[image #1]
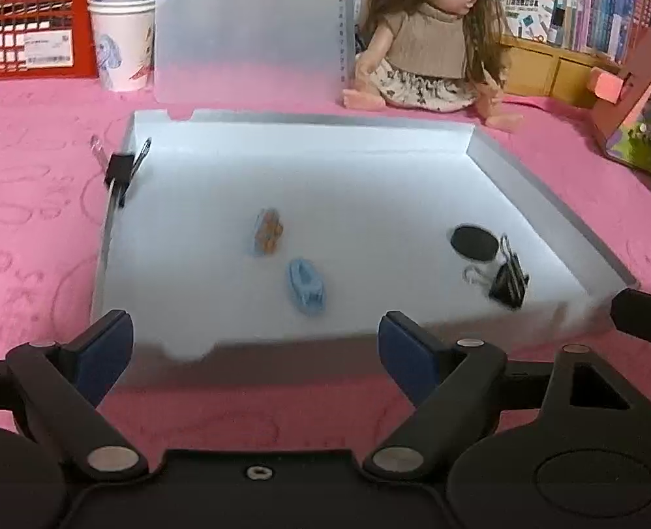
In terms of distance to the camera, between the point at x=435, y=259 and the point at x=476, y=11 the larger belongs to the point at x=476, y=11.
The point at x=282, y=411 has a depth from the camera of 20.5 cm.
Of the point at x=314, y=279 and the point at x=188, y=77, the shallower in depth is the point at x=314, y=279.
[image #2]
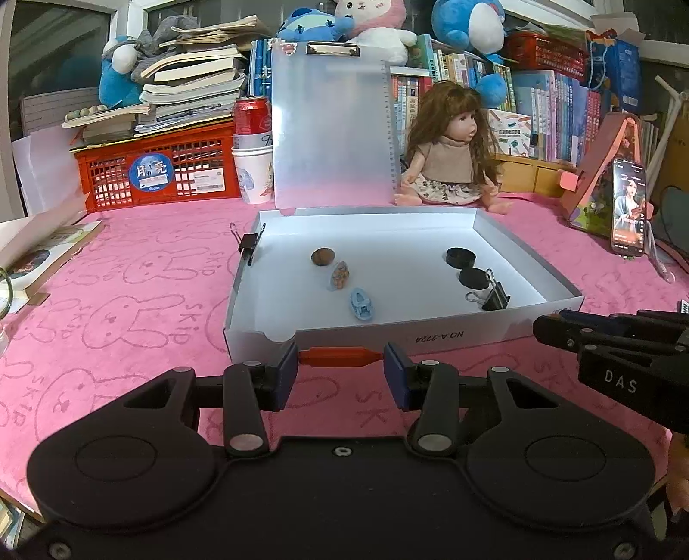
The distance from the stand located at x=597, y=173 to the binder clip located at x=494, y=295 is 40.9 cm.
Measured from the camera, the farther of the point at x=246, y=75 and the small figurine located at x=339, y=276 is the point at x=246, y=75.
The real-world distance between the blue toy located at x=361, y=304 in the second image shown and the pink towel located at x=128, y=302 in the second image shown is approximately 23.4 cm.
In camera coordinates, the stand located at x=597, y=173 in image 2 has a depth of 42.5 cm.
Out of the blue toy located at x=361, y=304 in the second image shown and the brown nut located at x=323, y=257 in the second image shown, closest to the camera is the blue toy.
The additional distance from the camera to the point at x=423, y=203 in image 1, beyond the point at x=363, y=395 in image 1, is 13.9 cm.
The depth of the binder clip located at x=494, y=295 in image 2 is 27.3 cm.
